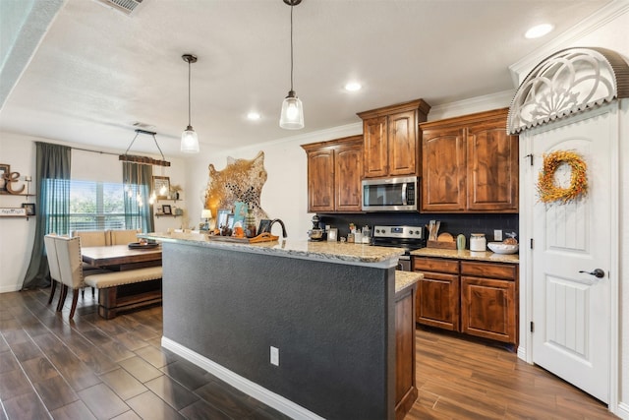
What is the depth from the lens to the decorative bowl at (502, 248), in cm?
307.2
